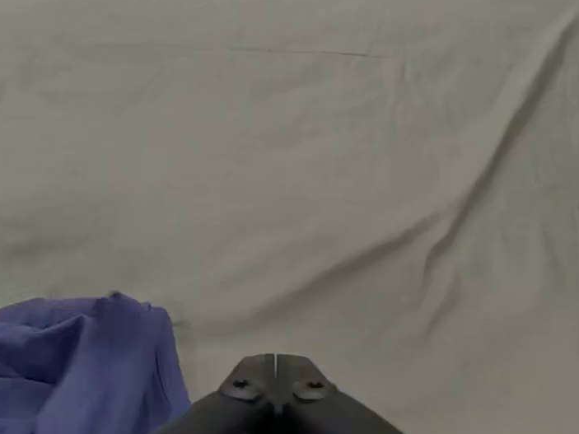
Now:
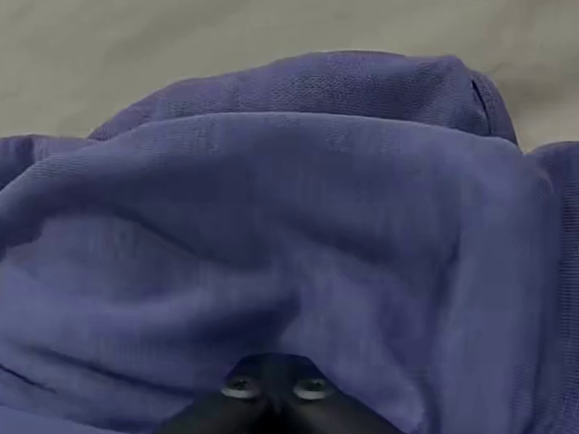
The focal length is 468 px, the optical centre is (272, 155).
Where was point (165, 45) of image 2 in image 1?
[42, 254]
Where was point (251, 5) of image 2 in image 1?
[94, 242]
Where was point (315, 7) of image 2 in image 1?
[127, 254]
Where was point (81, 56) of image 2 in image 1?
out of view
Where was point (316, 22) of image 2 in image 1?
[125, 264]
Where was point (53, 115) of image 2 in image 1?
out of view
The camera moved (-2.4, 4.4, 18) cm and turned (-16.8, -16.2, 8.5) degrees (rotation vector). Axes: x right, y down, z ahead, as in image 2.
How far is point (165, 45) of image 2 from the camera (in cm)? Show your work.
Same point in image 1: (42, 254)
Lens distortion: too large to triangulate
Depth: about 22.3 cm
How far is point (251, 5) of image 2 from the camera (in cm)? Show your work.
Same point in image 1: (94, 242)
Lens distortion: too large to triangulate
Depth: about 21.5 cm
